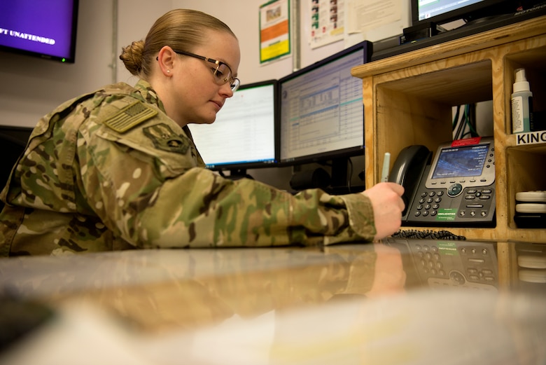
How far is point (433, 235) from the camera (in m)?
0.89
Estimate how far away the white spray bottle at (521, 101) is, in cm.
90.9
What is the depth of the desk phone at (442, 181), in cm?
107.1
